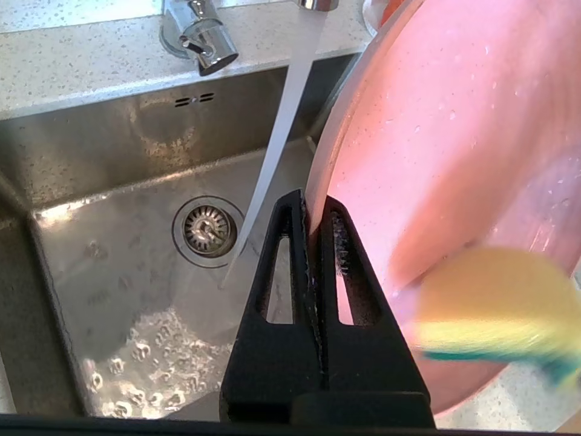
Prompt: Which has the larger depth value, the chrome faucet near column 199, row 33 or the sink near column 60, row 200?
Response: the sink

Prompt: How far off is the round drain near column 206, row 228 from whoever took this picture (cm)?
Response: 62.1 cm

Prompt: Based on this photo, what's the distance between pixel column 462, row 266 and the sink near column 60, row 200 (cm)?
Response: 53.9 cm

Prompt: How far is the chrome faucet near column 199, row 33 away from pixel column 394, row 116 (cm)?
Response: 30.5 cm

Prompt: please estimate depth for pixel column 394, row 116
Use cm.
Response: 15.0 cm

Prompt: What's the camera depth reading for pixel column 326, row 83 (cm)?
Response: 58.8 cm

